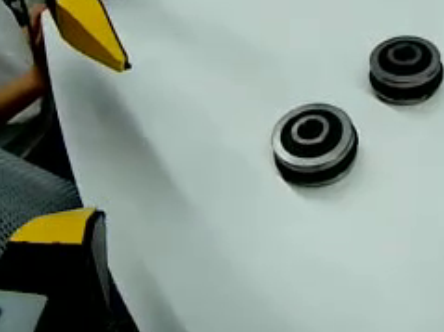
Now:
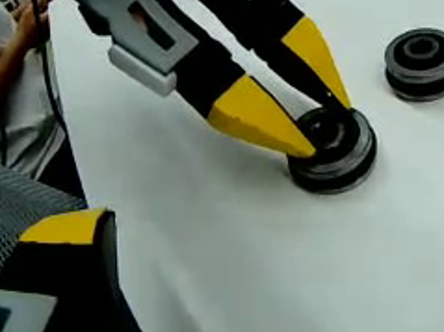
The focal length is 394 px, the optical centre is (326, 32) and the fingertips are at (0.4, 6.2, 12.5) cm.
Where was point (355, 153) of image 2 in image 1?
[338, 150]
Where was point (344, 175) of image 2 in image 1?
[327, 169]
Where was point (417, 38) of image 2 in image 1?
[401, 44]
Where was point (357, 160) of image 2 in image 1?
[340, 156]
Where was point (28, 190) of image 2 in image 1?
[22, 176]
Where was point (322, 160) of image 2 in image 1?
[305, 154]
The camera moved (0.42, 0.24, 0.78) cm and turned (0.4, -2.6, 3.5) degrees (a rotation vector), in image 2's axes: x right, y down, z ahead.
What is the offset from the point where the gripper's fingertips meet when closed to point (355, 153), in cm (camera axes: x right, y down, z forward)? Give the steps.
In image 1: (338, 150)
Lens distortion: small
Without the rotation = (338, 150) rotated by (-0.4, 2.6, -3.5) degrees = (363, 152)
Parallax in x = 363 - 355 = 8 px, too small to triangulate
Estimated depth ≈ 16.5 cm
Right of the camera ≈ 1.2 cm
Down from the camera ≈ 5.3 cm
From the fingertips = (right, down, depth) - fingertips = (1.2, 5.3, 16.5) - (0.4, 6.2, 12.5) = (0.8, -0.9, 4.0) cm
Between the fingers? no
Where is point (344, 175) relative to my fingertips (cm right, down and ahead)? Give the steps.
In image 1: (327, 169)
Lens distortion: too large to triangulate
Estimated depth ≈ 16.2 cm
Right of the camera ≈ 0.8 cm
Down from the camera ≈ 6.2 cm
From the fingertips = (right, down, depth) - fingertips = (0.8, 6.2, 16.2) - (0.4, 6.2, 12.5) = (0.4, 0.0, 3.7) cm
Between the fingers? no
